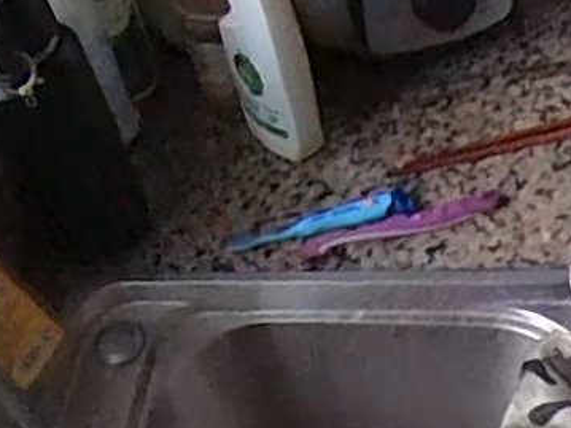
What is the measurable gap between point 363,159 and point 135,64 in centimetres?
20.7

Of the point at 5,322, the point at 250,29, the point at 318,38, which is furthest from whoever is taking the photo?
the point at 318,38

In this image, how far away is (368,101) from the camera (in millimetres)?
746

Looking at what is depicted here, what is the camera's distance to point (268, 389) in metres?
0.698

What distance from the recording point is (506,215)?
2.149 feet

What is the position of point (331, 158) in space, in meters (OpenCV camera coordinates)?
(0.037, -0.044, 0.716)

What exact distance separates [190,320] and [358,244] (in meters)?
0.137

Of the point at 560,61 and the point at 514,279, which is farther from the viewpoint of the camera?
the point at 560,61

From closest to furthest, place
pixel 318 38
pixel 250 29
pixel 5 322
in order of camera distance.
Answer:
pixel 5 322 → pixel 250 29 → pixel 318 38

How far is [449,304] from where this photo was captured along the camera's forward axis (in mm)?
626

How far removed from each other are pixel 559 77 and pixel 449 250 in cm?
19.5

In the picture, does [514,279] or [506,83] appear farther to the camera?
[506,83]

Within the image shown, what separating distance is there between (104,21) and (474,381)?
0.406 m

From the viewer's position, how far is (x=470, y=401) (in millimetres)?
691

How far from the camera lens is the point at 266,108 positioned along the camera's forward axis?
697mm

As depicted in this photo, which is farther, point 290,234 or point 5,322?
point 290,234

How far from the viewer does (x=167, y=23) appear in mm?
742

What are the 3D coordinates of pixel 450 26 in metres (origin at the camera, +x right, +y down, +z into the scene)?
(0.129, -0.146, 0.700)

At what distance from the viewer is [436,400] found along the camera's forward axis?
27.40 inches

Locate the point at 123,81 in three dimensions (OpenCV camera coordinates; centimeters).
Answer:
(-13.5, -10.9, 74.7)

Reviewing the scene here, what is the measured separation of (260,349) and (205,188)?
0.142 m

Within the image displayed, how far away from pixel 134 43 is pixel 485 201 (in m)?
0.315

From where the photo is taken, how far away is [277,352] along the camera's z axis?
67.6 cm
